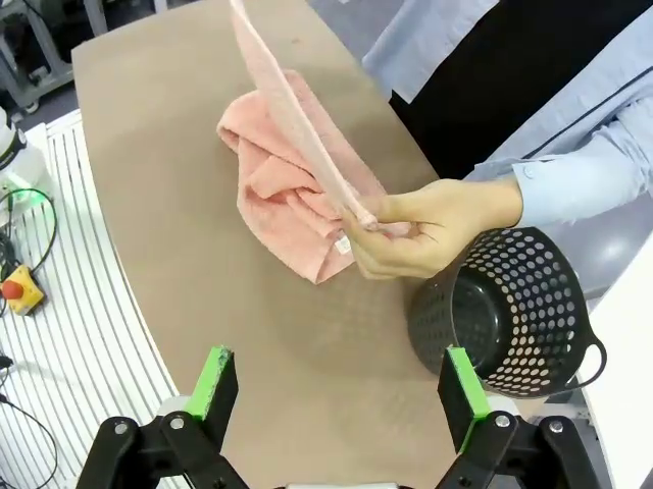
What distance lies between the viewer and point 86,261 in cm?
66.6

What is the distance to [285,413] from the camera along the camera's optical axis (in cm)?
52.4

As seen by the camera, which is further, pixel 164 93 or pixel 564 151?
pixel 164 93

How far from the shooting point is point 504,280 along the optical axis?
0.59 meters

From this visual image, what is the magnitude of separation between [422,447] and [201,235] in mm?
510

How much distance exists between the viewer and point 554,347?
0.48m

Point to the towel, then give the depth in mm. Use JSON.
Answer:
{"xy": [297, 195], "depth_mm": 588}

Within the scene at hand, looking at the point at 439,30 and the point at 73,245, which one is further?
the point at 73,245

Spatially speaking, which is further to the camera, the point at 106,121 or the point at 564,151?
the point at 106,121

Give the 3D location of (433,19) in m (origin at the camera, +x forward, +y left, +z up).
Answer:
(0.562, -0.191, 0.421)

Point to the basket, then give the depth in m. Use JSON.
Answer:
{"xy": [510, 317], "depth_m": 0.600}

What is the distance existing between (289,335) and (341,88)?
1.672ft

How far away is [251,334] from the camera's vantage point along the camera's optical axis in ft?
1.81

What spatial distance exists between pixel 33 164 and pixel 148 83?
0.35 meters

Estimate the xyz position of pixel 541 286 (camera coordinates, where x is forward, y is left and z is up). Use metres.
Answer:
(0.528, -0.344, -0.058)

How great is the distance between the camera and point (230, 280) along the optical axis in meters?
0.57

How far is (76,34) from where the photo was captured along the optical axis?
141.9 centimetres

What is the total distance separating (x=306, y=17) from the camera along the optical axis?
781mm

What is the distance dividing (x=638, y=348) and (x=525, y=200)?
31.00 inches
